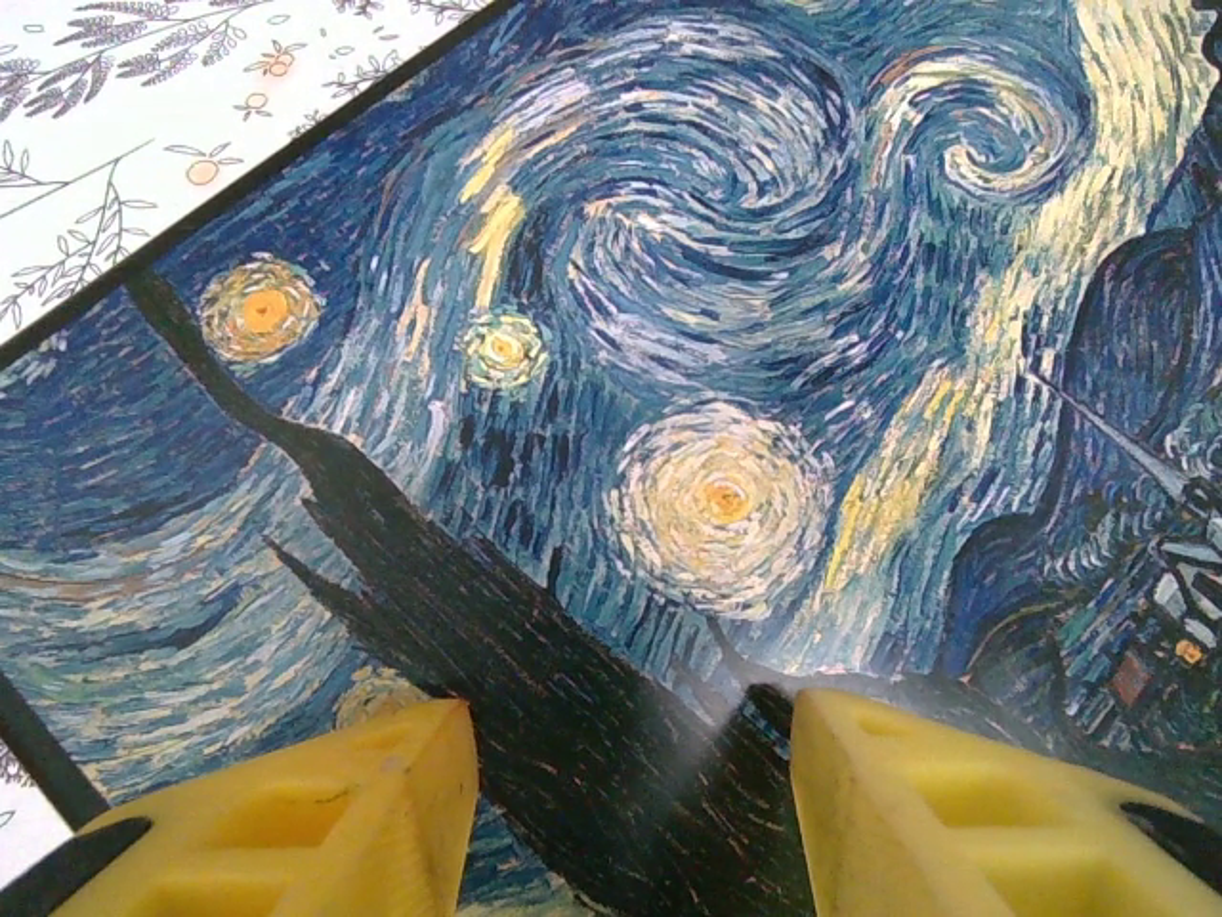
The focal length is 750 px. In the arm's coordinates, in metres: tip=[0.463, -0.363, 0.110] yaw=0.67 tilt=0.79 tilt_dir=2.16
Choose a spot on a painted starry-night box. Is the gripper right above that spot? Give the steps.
Painted starry-night box: at (684, 363)
Spot straight below the gripper: (630, 731)
Gap right in the picture ~ 0.008 m
Gap up in the picture ~ 0.051 m
Picture right, in the arm's axes = (cos(yaw), sin(yaw)) = (cos(0.67), sin(0.67)) = (0.784, 0.621)
Picture up, in the arm's axes = (-sin(yaw), cos(yaw)) = (-0.621, 0.784)
Move = gap right * picture right + gap up * picture up = 0.008 * (0.784, 0.621) + 0.051 * (-0.621, 0.784) = (-0.025, 0.045) m
Goal = tip + move = (0.463, -0.363) + (-0.025, 0.045) = (0.438, -0.318) m
Length of the move = sqrt((-0.025)**2 + 0.045**2) = 0.051 m
Lined up (within 0.02 m)? 0.051 >= 0.02, so no
